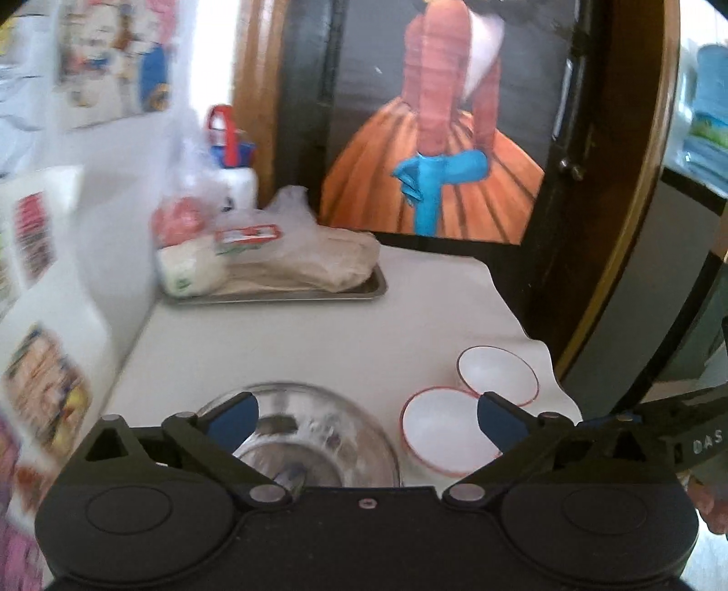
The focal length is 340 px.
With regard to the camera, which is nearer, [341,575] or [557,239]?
[341,575]

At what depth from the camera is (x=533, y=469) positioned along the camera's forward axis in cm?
6.4

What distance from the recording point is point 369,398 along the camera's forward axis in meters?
0.323

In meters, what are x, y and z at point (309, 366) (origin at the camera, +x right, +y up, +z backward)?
(-0.059, -0.055, -0.345)

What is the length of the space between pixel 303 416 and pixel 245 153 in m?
0.390

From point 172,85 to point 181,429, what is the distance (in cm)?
48.9

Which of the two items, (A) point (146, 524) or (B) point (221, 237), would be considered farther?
(B) point (221, 237)

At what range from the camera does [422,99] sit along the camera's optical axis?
68.4cm

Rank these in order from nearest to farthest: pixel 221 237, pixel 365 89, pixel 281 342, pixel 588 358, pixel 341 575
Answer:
pixel 341 575 < pixel 281 342 < pixel 221 237 < pixel 365 89 < pixel 588 358

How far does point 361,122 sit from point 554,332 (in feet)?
2.848

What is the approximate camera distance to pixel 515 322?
0.466 metres

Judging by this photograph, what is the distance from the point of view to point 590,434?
74 millimetres

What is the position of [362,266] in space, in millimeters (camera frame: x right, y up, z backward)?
(-6, 63, -455)

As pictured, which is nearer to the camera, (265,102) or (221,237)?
(221,237)

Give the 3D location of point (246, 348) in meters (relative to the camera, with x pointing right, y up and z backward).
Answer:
(-0.130, -0.038, -0.352)

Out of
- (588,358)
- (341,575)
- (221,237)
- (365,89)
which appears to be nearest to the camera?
(341,575)

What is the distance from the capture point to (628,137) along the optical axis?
24.40 inches

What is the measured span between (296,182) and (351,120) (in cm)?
20.0

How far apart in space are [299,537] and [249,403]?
86mm

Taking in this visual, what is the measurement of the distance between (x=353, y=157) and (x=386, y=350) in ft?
1.828

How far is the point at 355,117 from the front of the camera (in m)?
0.691

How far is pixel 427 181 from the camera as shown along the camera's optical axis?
0.818m

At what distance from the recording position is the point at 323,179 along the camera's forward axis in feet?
2.546
